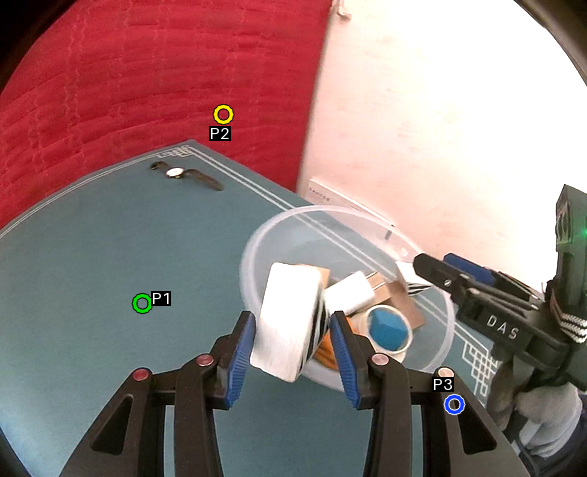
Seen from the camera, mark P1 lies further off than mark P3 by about 12.6 cm.
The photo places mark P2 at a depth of 50.0 cm.
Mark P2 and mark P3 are 66.9 cm apart.
